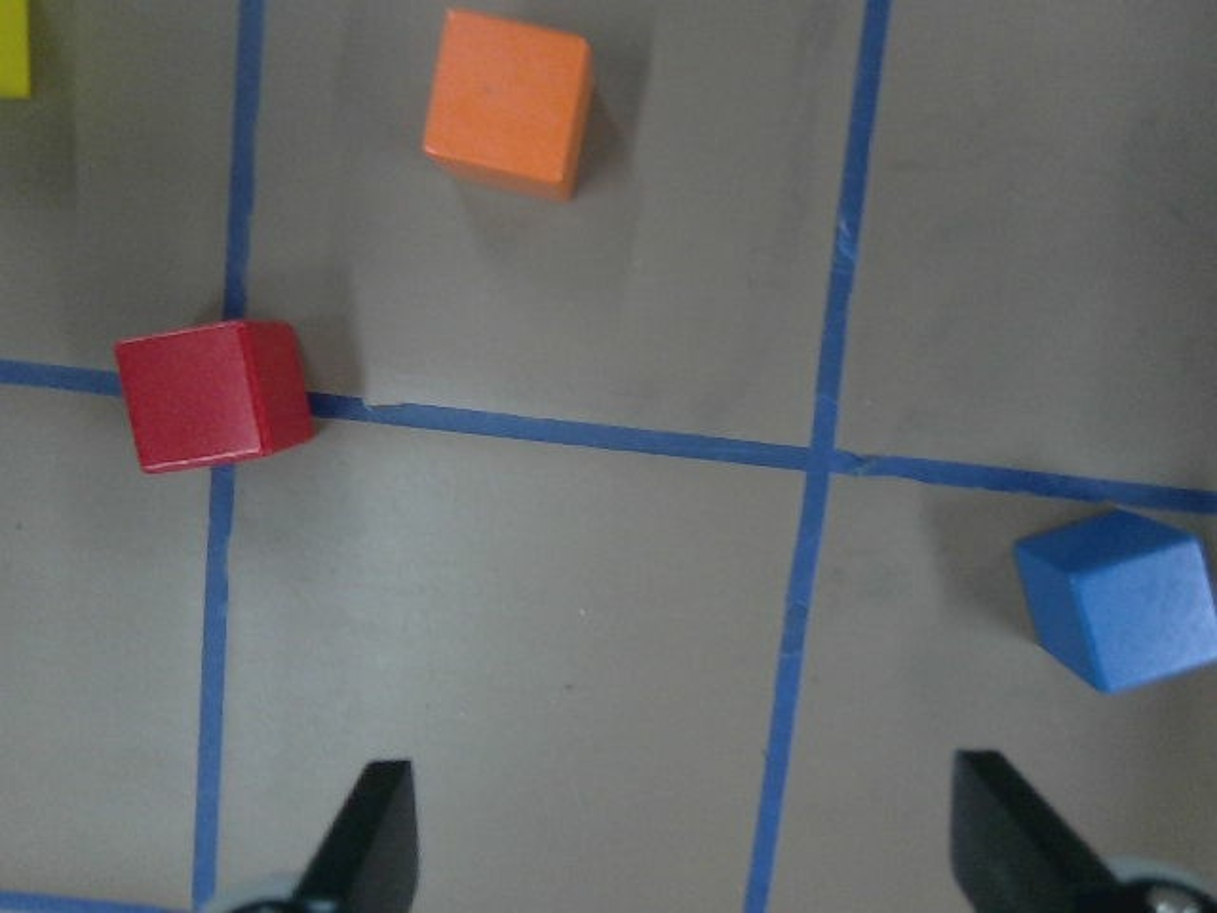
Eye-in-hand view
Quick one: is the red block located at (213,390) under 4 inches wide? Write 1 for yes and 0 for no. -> 1
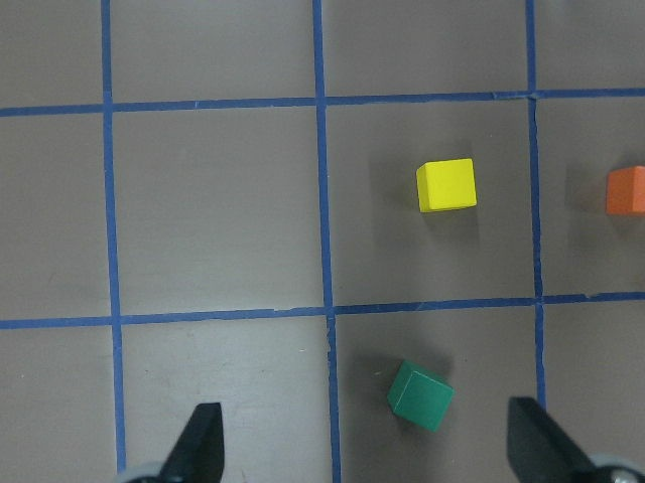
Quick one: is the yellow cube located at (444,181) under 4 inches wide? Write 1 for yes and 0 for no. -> 1
